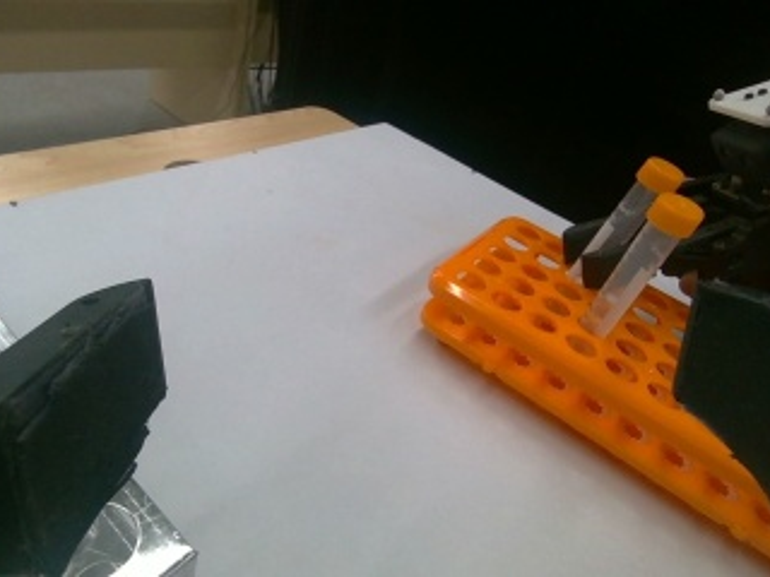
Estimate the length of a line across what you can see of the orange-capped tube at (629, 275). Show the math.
Actual size ≈ 8.0 cm
Endpoints: (590, 328), (687, 199)
Size in the image = sqrt((687 - 590)^2 + (328 - 199)^2) = 161 px
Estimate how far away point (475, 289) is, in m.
0.305
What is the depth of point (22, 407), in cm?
5.7
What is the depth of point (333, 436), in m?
0.252
